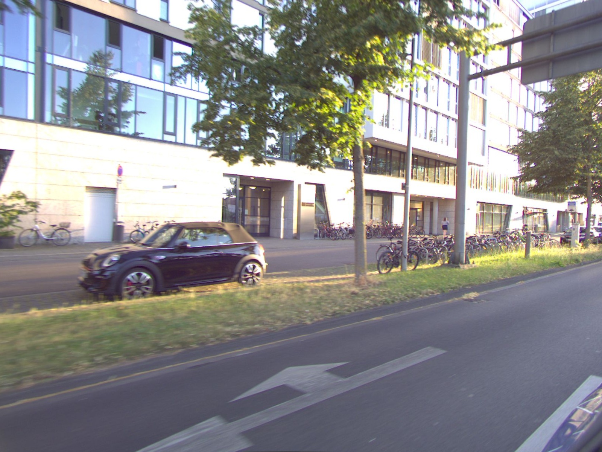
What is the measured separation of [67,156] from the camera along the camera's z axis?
15548 mm

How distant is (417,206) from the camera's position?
37.8 meters

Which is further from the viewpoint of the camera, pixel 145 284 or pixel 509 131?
pixel 509 131

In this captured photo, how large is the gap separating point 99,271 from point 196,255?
68.9 inches

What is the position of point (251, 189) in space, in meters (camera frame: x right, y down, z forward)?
(-3.71, -2.65, 27.76)

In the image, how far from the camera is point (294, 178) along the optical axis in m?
23.9

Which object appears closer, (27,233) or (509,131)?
(27,233)

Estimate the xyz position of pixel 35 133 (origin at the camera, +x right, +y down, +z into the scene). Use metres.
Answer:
(-10.81, -3.61, 14.79)

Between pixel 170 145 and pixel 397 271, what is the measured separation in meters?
13.4

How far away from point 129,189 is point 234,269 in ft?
38.2

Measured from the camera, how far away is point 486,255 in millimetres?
14965

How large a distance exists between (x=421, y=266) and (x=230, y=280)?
6.42 m

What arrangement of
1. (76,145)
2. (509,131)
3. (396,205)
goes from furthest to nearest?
(509,131)
(396,205)
(76,145)

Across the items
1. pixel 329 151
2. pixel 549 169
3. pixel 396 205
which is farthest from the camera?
pixel 396 205

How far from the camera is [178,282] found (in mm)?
7185

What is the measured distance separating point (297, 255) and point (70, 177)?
10.2 meters

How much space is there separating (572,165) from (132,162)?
23.2 metres

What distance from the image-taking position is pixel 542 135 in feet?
69.7

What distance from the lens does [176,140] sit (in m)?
19.8

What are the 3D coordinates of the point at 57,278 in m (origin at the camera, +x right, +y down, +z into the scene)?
(-5.85, 1.21, 8.77)

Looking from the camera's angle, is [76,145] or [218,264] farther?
[76,145]

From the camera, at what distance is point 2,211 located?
1323 cm

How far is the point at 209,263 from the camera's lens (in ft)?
25.4
